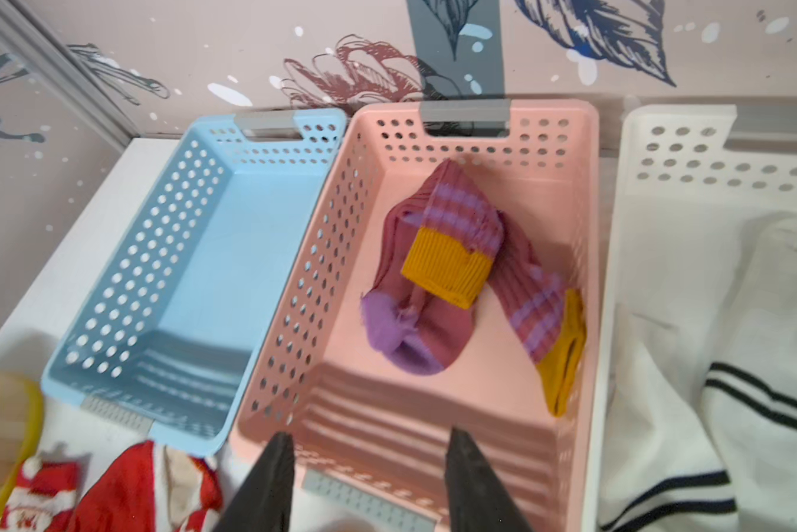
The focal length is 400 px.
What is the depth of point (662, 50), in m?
0.332
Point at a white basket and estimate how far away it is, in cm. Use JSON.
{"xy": [665, 283], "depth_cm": 30.1}
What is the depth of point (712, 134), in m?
0.281
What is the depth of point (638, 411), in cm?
24.2
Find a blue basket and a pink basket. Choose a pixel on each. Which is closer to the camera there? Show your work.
Blue basket: at (153, 359), depth ≈ 41.7 cm
Pink basket: at (370, 418), depth ≈ 31.9 cm
Comparison: 31.9 < 41.7
Closer: pink basket
